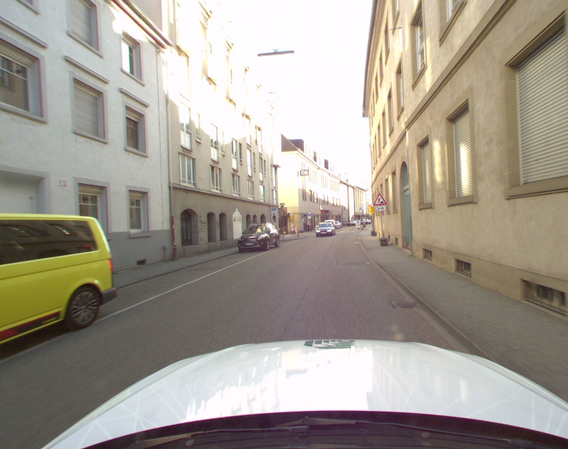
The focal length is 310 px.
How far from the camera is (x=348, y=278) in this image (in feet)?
26.8

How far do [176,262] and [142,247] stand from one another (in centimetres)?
178

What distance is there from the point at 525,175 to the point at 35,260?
7527mm

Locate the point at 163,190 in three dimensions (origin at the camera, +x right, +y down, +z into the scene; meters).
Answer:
(-5.21, -1.51, 14.66)

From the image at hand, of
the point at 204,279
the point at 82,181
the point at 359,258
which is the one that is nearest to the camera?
the point at 204,279

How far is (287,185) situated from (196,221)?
31.1 metres

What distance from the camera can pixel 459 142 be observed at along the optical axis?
7170 millimetres

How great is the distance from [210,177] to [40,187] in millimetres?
10628

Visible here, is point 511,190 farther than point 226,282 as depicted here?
No

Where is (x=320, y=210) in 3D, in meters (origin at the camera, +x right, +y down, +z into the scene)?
(7.82, -2.73, 62.25)

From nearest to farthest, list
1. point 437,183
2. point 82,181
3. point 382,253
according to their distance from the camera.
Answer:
point 437,183 → point 82,181 → point 382,253

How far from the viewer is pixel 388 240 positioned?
63.4 feet

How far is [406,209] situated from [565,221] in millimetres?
10807

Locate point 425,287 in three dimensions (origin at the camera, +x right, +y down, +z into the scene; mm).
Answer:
(2999, 1310, 6182)

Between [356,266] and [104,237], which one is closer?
[104,237]

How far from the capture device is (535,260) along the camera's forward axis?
423cm

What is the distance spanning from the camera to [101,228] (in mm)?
6358

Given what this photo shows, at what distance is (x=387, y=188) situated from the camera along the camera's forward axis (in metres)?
19.4

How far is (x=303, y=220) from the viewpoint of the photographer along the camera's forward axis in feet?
164

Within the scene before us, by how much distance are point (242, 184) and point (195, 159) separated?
735cm

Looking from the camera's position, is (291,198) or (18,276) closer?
(18,276)

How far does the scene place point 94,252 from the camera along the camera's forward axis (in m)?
6.02

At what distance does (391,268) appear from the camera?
8.98 m
